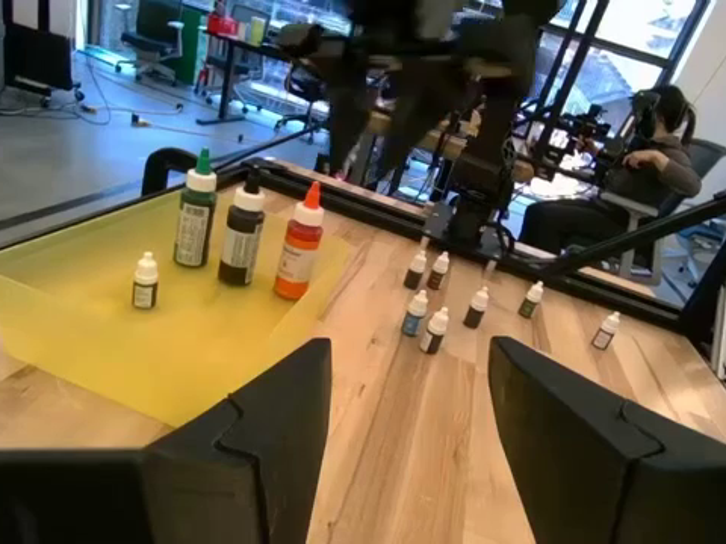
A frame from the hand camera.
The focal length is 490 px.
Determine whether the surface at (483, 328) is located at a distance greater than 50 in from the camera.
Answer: Nope.
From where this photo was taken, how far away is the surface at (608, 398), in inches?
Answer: The camera is 2.9 in from the surface at (608, 398).
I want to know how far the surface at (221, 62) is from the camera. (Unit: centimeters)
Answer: About 466.4 cm.
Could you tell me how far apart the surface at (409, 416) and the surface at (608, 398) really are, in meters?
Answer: 0.329 m or so.
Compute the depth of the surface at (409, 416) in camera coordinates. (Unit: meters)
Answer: 0.389 m or so.
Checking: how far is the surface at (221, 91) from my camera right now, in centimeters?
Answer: I'd say 474.9 cm.
